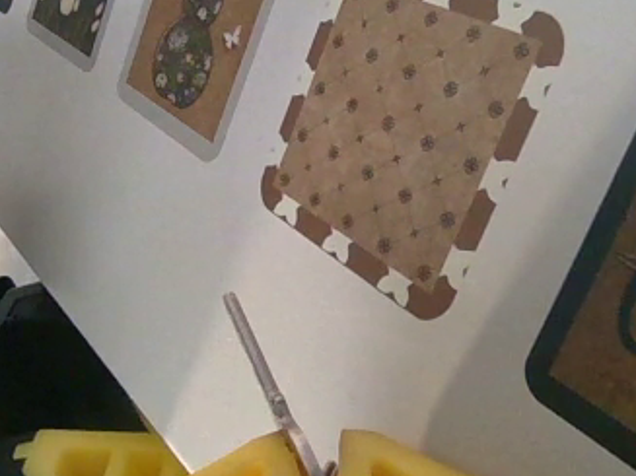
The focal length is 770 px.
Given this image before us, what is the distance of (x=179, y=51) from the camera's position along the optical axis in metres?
0.136

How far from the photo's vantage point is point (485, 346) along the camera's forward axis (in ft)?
0.292

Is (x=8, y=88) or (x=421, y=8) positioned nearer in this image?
(x=421, y=8)

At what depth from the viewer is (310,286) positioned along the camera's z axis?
109mm

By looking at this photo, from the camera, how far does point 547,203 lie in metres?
0.084

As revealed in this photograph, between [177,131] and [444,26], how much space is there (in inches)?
2.25

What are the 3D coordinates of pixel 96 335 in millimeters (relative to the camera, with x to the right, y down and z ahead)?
(-44, 19, 152)

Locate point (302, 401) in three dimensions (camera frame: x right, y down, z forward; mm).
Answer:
(-2, 23, 109)

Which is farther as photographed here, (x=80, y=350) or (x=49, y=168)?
(x=80, y=350)

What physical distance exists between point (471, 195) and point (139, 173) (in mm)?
74

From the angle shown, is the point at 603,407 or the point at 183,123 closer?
the point at 603,407

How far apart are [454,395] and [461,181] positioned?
1.00 inches

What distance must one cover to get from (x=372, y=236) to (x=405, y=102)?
0.018 m

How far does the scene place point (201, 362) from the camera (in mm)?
126

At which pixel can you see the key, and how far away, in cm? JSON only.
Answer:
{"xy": [261, 368], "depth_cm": 11.1}

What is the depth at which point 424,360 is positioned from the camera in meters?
0.095

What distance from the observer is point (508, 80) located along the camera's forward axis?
8.9cm

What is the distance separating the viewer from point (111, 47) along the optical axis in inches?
6.03
